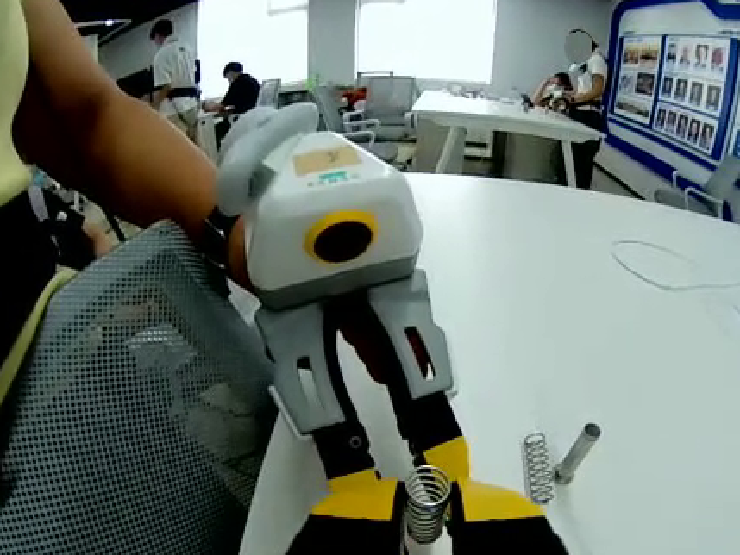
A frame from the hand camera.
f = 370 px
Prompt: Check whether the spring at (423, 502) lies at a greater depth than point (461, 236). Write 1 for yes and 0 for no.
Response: 0

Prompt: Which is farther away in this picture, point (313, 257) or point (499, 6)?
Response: Point (499, 6).

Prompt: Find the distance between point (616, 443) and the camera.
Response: 0.21m.

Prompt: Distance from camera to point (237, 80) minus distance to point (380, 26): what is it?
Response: -0.51m.

